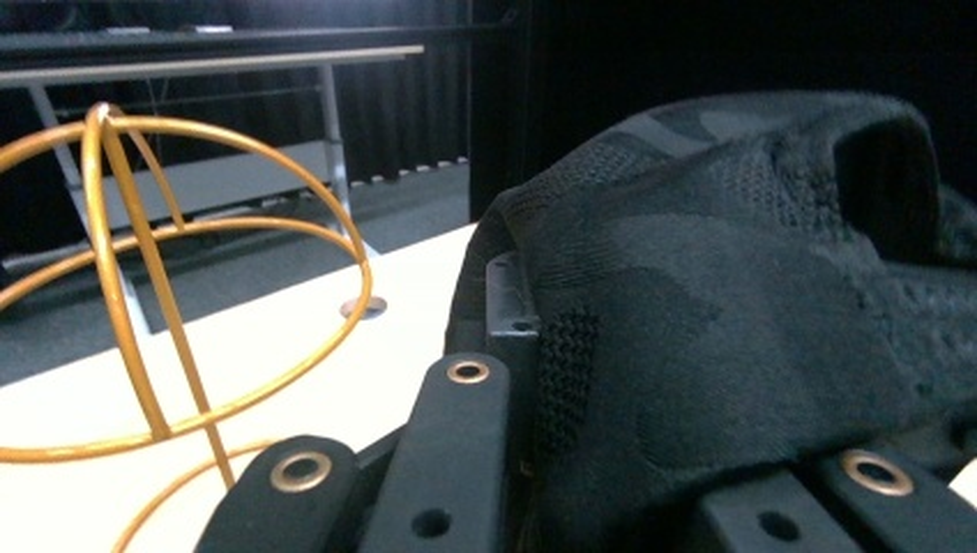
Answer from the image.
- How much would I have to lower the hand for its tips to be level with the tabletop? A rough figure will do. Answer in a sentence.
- To bring its tips level with the tabletop, the hand must descend 229 mm.
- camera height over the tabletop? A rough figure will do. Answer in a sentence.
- The camera is 292 mm above the tabletop.
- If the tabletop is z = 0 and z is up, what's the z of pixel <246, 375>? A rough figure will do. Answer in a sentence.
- Pixel <246, 375> is 0 mm above the tabletop.
